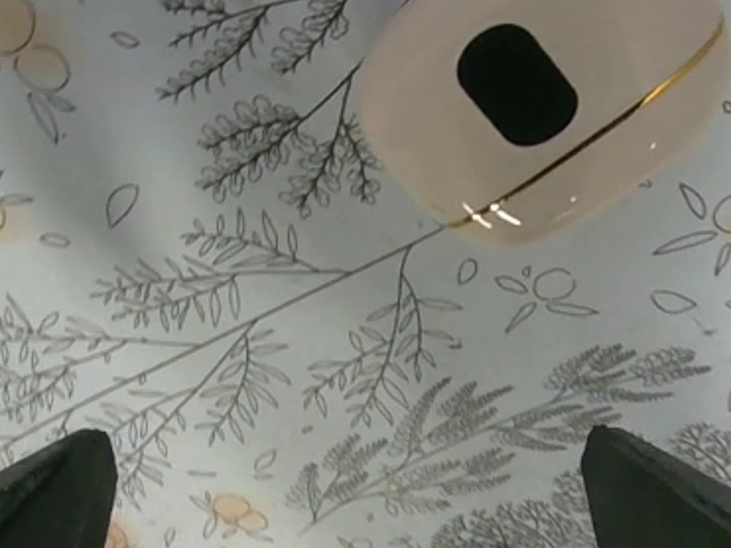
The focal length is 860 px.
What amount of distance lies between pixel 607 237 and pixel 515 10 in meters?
0.06

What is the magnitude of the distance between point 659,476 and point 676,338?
0.07 meters

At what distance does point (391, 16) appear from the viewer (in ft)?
0.48

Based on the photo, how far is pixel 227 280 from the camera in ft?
0.59

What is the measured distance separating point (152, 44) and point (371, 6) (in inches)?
1.52

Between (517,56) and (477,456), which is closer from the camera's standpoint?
(517,56)

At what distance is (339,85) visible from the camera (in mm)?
152

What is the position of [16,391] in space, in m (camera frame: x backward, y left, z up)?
(-0.203, 0.085, -0.029)

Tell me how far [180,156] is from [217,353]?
0.159ft

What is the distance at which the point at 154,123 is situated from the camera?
16.0cm

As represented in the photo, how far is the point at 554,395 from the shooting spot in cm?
19.0

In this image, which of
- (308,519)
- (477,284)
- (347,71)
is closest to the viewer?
(347,71)

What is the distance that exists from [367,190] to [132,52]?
49 mm

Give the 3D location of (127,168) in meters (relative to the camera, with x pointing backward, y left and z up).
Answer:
(-0.166, 0.046, 0.020)

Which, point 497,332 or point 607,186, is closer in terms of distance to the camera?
point 607,186

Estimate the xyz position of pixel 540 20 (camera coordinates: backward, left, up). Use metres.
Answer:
(-0.121, -0.024, 0.035)

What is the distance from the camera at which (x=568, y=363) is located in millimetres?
185

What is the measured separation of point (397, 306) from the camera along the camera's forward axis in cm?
17.9

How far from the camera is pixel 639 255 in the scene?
0.17 meters

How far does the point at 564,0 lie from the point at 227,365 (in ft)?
0.36

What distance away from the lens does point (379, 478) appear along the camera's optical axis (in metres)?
0.21

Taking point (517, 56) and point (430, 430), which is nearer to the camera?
point (517, 56)

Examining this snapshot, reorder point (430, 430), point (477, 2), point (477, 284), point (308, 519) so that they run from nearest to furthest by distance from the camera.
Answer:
point (477, 2)
point (477, 284)
point (430, 430)
point (308, 519)
